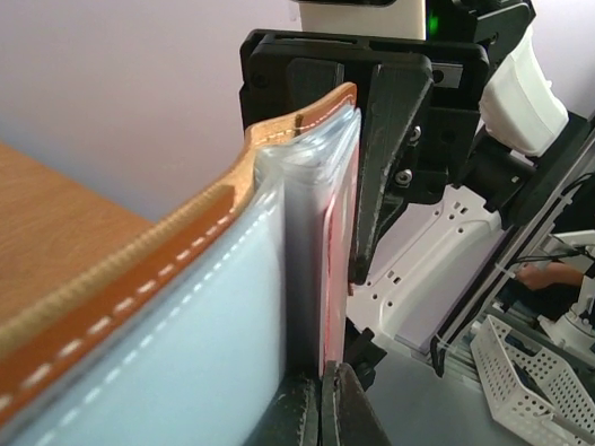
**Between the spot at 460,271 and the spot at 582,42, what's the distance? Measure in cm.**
Measured in 3D, the distance from the spot at 460,271 to the spot at 582,42 is 40.9 centimetres.

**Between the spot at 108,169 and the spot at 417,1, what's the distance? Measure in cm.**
Measured in 3D, the distance from the spot at 108,169 to the spot at 417,1 is 72.7 centimetres.

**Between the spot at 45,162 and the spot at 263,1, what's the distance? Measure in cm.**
Measured in 3D, the distance from the spot at 45,162 to the spot at 263,1 is 46.7 centimetres.

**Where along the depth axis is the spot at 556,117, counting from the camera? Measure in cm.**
Seen from the camera, the spot at 556,117 lies at a depth of 40.4 centimetres.

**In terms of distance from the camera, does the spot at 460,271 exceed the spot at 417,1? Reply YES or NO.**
YES.

